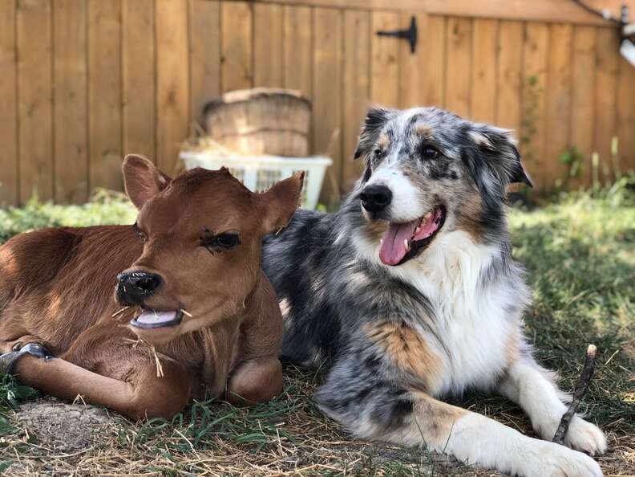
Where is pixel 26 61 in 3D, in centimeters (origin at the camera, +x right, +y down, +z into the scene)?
(-263, -160, 713)

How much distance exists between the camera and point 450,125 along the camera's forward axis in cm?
338

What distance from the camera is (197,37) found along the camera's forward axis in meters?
7.64

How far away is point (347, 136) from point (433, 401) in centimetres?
564

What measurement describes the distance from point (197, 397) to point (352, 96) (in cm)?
577

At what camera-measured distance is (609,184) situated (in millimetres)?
9398

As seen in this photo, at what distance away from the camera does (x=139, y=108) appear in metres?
7.54

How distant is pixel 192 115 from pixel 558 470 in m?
5.89

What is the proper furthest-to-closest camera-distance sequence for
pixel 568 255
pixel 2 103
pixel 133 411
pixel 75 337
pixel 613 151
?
pixel 613 151 → pixel 2 103 → pixel 568 255 → pixel 75 337 → pixel 133 411

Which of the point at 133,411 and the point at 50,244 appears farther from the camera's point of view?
the point at 50,244

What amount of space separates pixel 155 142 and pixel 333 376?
16.1 ft

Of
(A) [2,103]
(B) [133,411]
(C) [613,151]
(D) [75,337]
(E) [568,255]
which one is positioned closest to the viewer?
(B) [133,411]

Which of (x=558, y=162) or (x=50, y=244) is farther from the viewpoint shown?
(x=558, y=162)

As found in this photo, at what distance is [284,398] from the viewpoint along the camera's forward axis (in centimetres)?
323

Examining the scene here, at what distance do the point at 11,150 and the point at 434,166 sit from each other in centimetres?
508

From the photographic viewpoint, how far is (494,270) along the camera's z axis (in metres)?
3.35

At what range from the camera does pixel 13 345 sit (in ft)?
10.9

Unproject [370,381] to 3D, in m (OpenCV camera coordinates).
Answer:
(0.21, 0.56, 3.07)

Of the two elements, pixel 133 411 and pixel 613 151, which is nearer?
pixel 133 411

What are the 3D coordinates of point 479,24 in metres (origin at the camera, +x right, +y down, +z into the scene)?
(1.81, -2.39, 8.84)

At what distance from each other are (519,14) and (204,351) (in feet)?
23.6

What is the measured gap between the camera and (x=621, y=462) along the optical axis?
9.05 feet

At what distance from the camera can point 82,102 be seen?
736 cm
